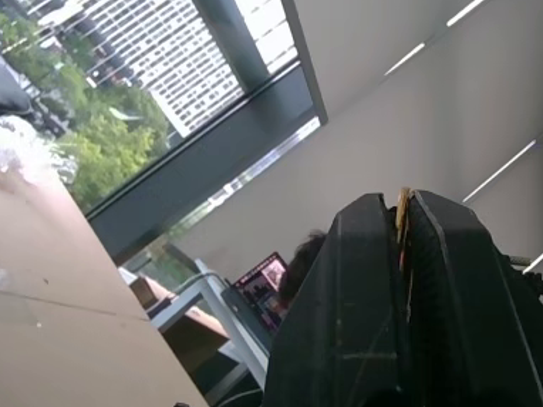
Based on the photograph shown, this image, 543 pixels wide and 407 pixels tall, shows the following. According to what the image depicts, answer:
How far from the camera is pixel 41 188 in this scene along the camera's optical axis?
0.693 meters

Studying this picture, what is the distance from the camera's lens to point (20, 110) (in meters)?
0.735

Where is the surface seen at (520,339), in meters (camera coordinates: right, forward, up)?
(0.027, 0.059, -0.015)

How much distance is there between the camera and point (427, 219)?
0.079 metres

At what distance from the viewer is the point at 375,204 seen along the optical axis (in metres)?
0.090

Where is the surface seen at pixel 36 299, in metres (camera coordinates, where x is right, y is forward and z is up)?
(-0.181, 0.463, -0.074)

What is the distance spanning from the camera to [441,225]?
7.5cm

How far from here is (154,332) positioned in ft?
2.345

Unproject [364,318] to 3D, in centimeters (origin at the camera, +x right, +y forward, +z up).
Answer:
(1.1, 6.3, -1.3)

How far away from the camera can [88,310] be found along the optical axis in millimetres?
555

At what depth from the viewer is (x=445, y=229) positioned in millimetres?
74

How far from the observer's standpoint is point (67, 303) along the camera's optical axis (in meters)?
0.520
